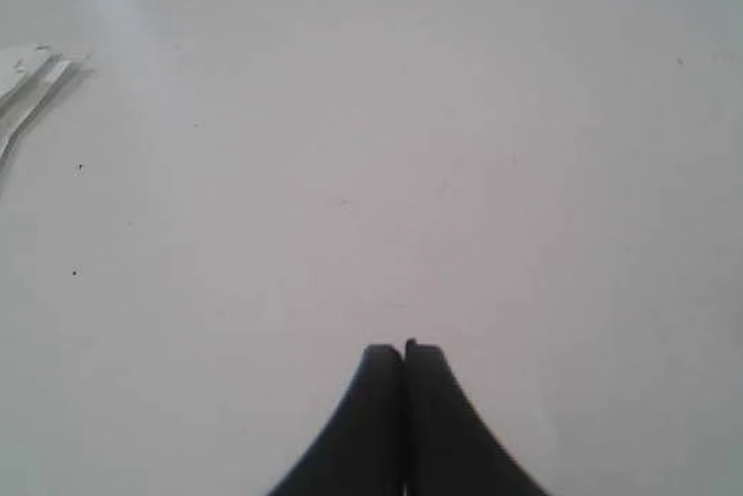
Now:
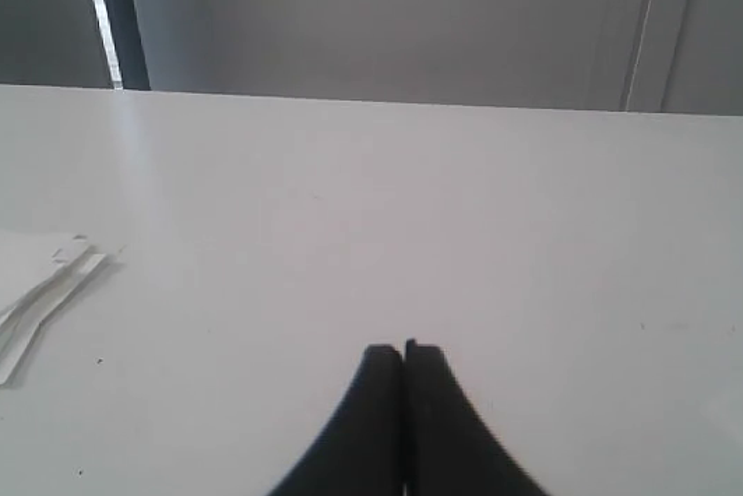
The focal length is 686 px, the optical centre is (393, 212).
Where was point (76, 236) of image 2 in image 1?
[37, 47]
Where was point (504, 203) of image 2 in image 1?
out of view
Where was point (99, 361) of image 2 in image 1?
[79, 166]
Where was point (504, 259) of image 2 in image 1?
[519, 16]
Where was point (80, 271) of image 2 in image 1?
[45, 80]
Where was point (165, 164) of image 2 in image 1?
out of view
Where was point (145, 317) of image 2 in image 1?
[124, 119]
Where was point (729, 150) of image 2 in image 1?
out of view
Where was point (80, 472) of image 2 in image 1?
[73, 274]
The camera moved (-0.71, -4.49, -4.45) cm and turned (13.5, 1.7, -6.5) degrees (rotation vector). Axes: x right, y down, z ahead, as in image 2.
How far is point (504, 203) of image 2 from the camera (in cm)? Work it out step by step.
Match in image 1: out of view, so can't triangulate
Depth ≈ 58.4 cm
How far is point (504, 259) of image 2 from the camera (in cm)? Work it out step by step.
Match in image 1: (519, 16)
Lens distortion: small
Corrected for the turn = (519, 16) rotated by (-13.5, -1.7, 6.5) degrees = (505, 197)
Parallax in y = 197 - 259 = -62 px
Pixels from centre = 197 - 212 = -15 px
Depth = (focal length * move down - pixels from centre * move ahead) / parallax = (686 * (-4.49) - (-15) * (-4.45)) / (-62) = (-3080.14 - 66.75) / (-62) = -3146.89 / (-62) = 50.8 cm
